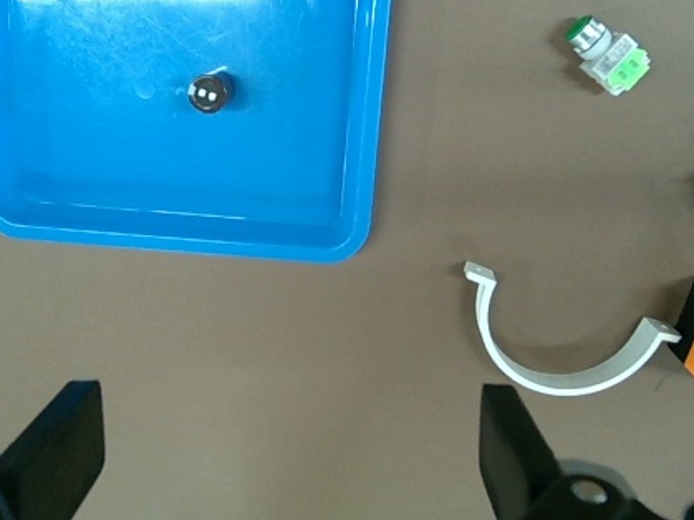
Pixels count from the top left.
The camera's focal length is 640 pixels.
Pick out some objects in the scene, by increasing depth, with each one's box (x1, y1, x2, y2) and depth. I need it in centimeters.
1. black round button: [187, 71, 234, 114], 49.4 cm
2. white curved plastic handle: [464, 262, 681, 396], 56.0 cm

